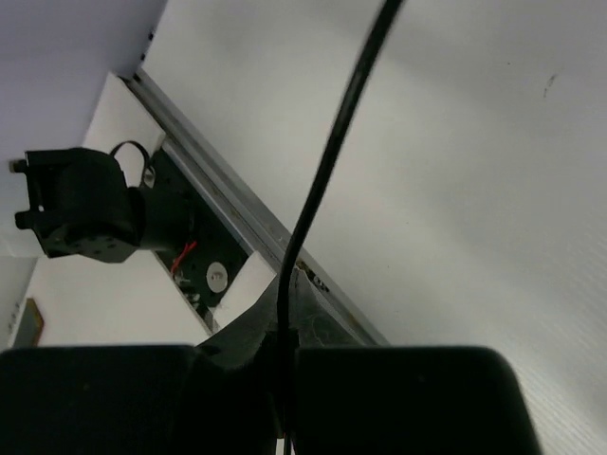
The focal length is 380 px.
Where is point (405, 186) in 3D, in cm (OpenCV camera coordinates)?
(6.9, -3.0, 25.9)

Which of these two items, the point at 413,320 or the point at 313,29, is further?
the point at 313,29

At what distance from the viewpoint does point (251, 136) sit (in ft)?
1.17

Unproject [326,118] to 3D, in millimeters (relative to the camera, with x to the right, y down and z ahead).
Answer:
(17, -90, 302)

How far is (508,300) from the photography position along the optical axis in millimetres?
217

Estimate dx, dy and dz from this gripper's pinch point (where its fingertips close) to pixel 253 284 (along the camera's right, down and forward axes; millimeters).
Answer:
(-41, 30, 190)

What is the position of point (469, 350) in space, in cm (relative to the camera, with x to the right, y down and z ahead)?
(1.5, 1.1, 3.3)

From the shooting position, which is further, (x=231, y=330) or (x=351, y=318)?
(x=351, y=318)

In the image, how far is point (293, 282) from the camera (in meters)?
0.13

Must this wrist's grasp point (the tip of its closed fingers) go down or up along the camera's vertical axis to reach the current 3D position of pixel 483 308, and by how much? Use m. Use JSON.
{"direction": "down", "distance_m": 0.028}

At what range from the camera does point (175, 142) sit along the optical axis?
0.43 m

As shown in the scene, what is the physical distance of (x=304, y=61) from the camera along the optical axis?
31.9cm

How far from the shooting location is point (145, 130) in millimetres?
464

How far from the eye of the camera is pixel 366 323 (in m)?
0.27

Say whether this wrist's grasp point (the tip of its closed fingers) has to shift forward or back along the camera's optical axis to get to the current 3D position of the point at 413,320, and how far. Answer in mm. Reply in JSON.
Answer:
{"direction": "forward", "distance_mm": 103}

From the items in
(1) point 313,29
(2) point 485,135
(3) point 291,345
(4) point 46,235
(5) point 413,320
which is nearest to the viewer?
(3) point 291,345

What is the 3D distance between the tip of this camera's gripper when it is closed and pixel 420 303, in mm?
133

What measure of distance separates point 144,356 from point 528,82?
25.0cm

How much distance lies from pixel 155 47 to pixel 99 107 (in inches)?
5.60

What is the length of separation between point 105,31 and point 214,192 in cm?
29.9

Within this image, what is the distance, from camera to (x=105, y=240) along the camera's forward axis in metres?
0.30

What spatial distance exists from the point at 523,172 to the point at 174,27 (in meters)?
0.42

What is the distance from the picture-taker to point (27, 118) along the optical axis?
19.67 inches

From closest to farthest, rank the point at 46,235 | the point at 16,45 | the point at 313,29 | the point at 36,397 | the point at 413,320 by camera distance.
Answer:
1. the point at 36,397
2. the point at 413,320
3. the point at 46,235
4. the point at 313,29
5. the point at 16,45

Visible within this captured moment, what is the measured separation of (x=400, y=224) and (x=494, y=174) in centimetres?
6.7

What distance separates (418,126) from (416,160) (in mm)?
23
